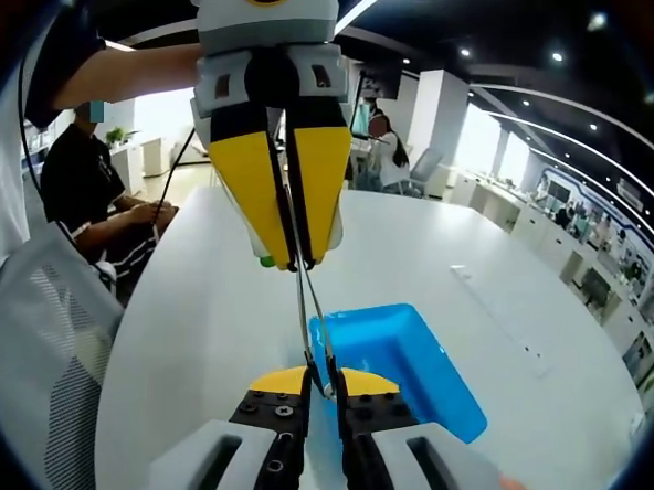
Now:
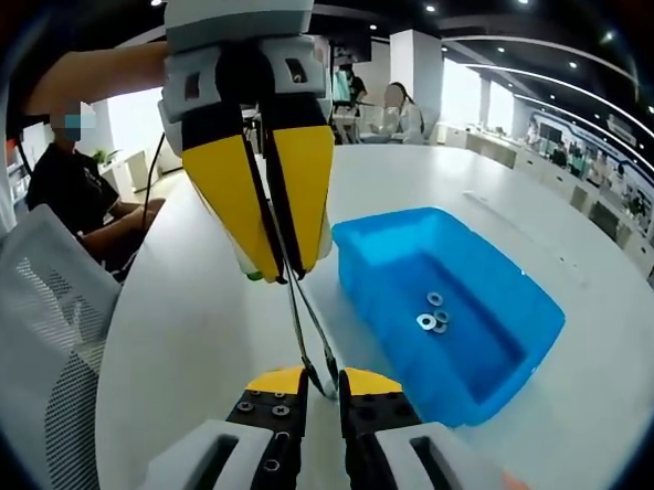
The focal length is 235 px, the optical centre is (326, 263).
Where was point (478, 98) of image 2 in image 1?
[494, 148]
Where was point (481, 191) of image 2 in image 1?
[468, 264]
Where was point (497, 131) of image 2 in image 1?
[507, 183]
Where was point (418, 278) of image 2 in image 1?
[377, 362]
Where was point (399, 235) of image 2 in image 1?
[369, 326]
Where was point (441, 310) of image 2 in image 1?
hidden
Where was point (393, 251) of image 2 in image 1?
[362, 336]
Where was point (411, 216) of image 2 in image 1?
[383, 312]
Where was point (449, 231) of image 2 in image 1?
[414, 327]
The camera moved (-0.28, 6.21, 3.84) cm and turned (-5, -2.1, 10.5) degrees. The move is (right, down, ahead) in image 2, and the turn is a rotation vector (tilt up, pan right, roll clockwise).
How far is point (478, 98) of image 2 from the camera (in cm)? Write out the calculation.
In image 1: (494, 148)
Lens distortion: too large to triangulate
Depth ≈ 322.1 cm
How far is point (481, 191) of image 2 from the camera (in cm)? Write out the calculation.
In image 1: (468, 264)
Lens distortion: too large to triangulate
Depth ≈ 41.5 cm
